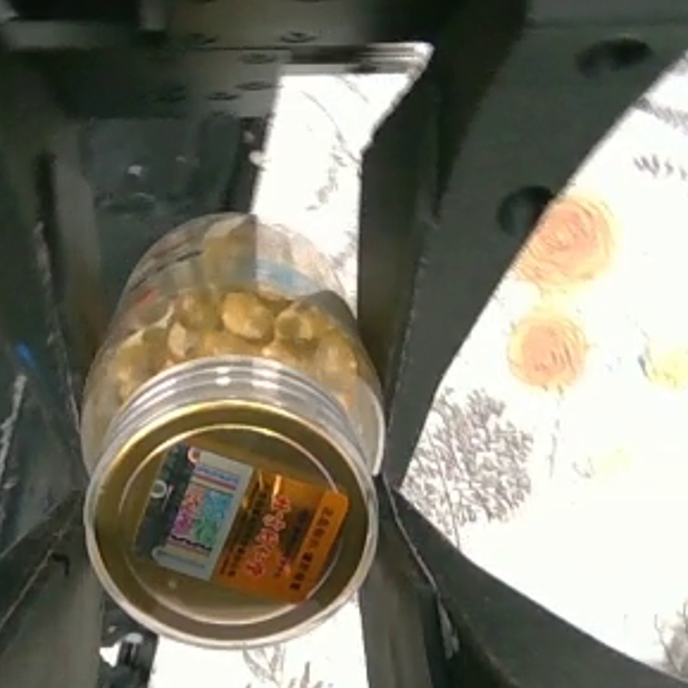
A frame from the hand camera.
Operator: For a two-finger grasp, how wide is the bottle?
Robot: 48 millimetres
